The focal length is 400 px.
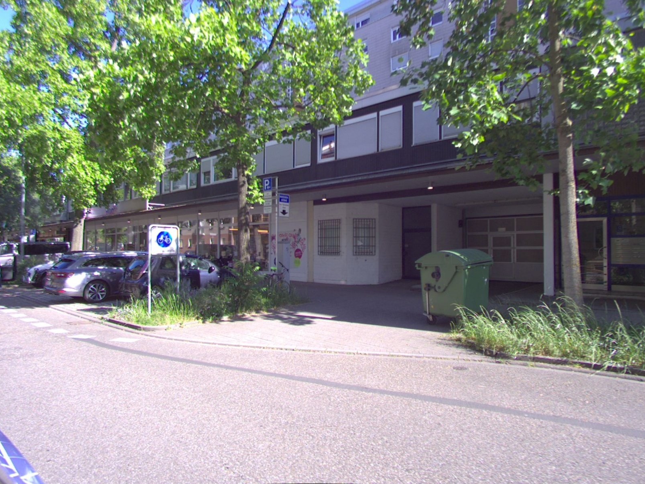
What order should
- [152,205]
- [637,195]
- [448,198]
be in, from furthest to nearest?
[152,205] → [448,198] → [637,195]

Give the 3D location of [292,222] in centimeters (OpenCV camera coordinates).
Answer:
(-140, -85, 1838)

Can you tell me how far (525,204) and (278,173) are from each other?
1085 cm

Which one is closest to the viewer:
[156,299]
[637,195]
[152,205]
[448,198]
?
[156,299]

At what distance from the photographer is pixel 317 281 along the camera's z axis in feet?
57.0

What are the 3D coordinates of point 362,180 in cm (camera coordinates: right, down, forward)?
(158, -234, 1579)

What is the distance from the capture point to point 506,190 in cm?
1320

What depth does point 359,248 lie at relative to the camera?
16456 millimetres

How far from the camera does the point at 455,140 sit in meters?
6.27

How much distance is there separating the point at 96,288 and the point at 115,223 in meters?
19.9

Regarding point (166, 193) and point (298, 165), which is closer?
point (298, 165)

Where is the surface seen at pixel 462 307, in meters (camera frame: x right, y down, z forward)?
(2.28, 1.04, 6.62)

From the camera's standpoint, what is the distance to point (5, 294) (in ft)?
49.2

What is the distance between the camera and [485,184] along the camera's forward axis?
1275 centimetres

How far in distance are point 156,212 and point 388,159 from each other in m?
14.0

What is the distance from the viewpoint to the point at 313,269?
17.5 meters

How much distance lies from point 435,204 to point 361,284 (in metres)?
4.39

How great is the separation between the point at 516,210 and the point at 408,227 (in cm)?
447

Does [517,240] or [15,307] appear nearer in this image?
[15,307]

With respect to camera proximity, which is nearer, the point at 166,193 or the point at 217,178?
the point at 217,178

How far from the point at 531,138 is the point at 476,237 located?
1058 centimetres

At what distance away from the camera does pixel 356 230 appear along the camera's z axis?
16456mm

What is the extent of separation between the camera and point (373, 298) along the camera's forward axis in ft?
39.7
